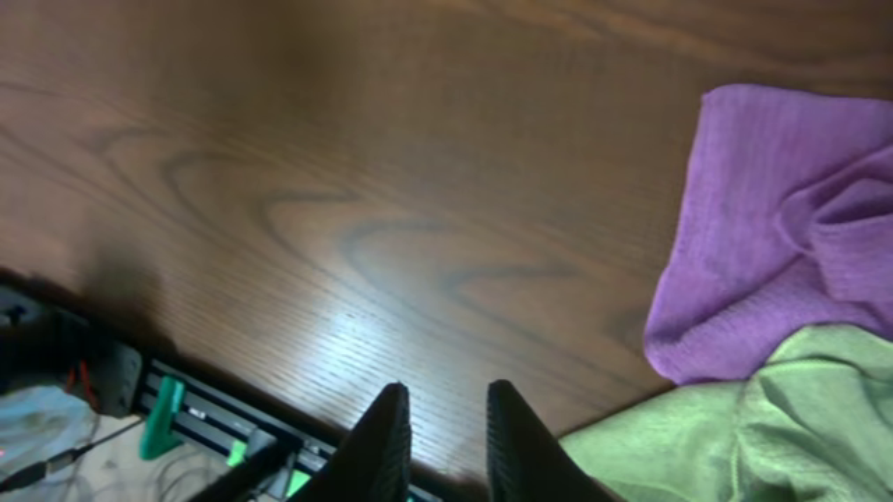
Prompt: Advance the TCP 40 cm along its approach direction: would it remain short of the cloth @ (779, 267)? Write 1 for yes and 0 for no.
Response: 0

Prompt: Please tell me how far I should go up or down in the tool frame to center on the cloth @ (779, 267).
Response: Down 2.8 in

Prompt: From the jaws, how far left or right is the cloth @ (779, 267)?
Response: Right 9.3 in

